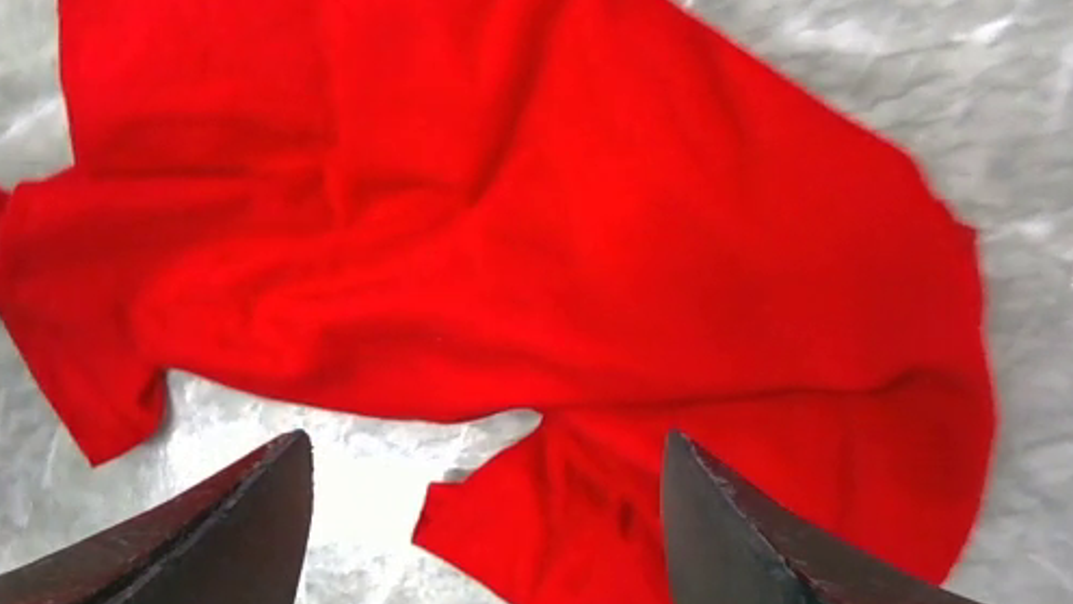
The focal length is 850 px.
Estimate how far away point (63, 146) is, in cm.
34.7
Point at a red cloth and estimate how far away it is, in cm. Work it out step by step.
Pixel: (412, 161)
Edges: (65, 91), (992, 422)
Apparent span = √((992 - 65)² + (422 - 91)²) = 984 px
Actual span ≈ 33.5 cm
Depth = focal length · actual span / apparent span = 850 · 33.5 / 984 = 28.9 cm
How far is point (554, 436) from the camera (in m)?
0.294
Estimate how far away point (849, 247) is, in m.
0.245
